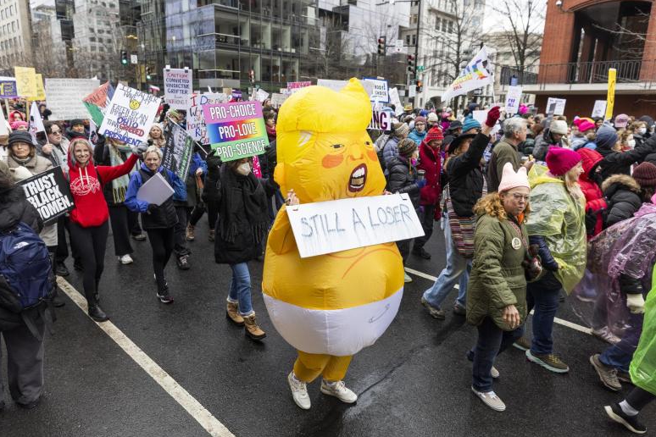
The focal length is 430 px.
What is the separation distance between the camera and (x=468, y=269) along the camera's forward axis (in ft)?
15.7

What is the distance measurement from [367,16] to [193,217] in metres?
54.7

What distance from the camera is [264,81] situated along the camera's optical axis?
43.4 metres

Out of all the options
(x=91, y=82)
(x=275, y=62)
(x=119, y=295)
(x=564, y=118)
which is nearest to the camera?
(x=119, y=295)

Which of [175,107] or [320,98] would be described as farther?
[175,107]

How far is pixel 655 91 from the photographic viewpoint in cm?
1980

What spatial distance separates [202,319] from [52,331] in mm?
1577

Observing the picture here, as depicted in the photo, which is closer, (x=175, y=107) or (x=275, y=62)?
(x=175, y=107)

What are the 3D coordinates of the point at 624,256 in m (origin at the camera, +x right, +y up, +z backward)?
(2.38, -0.30, -3.45)

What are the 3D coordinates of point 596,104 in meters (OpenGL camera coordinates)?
(9.81, 4.17, -15.69)

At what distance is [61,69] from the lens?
37.3 metres

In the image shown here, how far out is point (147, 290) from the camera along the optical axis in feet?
17.6

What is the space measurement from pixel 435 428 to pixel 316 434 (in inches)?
34.5

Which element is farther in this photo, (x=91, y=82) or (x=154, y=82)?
(x=154, y=82)

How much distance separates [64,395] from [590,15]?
28842 mm

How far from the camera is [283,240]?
2.86m

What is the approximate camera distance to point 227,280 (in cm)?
574

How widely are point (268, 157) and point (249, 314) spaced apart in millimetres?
3129

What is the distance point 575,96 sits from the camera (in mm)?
23766

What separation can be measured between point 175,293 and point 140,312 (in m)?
0.58

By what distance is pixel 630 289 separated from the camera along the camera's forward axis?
135 inches

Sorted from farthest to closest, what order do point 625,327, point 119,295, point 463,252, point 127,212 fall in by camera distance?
point 127,212 → point 119,295 → point 463,252 → point 625,327

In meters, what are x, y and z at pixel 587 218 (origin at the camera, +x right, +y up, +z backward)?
(2.86, 0.00, -4.72)
